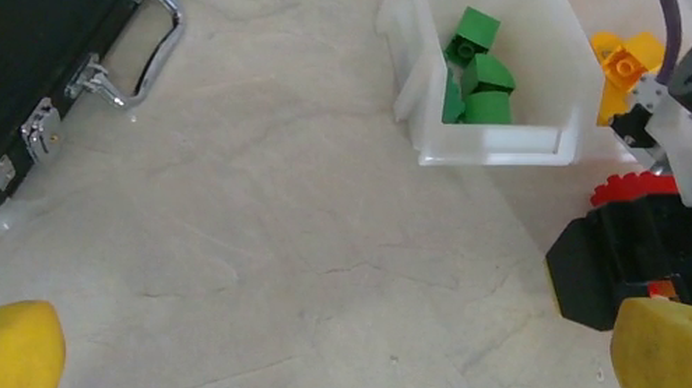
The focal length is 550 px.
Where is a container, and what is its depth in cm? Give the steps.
Location: (487, 144)
Edge pixels: (389, 50), (590, 50)
Size in the image = 590 - 389 = 201 px
Actual size ≈ 15.2 cm
Depth = focal length × actual size / size in the image = 550 × 15.2 / 201 = 41.6 cm
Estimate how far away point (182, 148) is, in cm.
37.2
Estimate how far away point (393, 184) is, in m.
0.392
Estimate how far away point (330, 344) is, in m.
0.321
